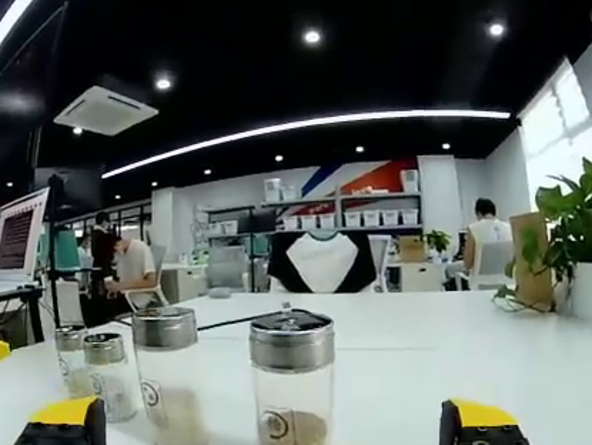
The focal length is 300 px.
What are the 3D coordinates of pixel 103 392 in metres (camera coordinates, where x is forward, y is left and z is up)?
(0.209, 0.184, -0.157)

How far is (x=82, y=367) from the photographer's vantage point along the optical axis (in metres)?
0.24

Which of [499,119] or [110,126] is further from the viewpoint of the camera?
[499,119]

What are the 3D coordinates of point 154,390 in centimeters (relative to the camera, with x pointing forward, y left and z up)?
(18.3, 10.6, -12.4)

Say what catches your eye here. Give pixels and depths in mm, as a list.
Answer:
- taller bottle (170, 380): 187 mm

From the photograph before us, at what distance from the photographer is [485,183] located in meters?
4.61

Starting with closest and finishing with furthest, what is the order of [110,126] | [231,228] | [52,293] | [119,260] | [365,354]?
[365,354], [52,293], [119,260], [110,126], [231,228]

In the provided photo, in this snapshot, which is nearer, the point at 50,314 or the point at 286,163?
the point at 50,314

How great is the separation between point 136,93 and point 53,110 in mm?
1084

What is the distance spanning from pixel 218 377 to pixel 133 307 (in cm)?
193.2

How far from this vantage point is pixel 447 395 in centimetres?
26.2

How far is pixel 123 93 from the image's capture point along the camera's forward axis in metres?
2.40

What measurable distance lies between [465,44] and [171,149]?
4.23 meters

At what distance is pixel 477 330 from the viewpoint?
0.48m

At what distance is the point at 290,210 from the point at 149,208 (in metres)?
2.92

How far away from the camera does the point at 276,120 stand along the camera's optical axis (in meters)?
4.23

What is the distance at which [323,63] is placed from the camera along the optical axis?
292.3cm

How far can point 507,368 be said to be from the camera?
297 mm
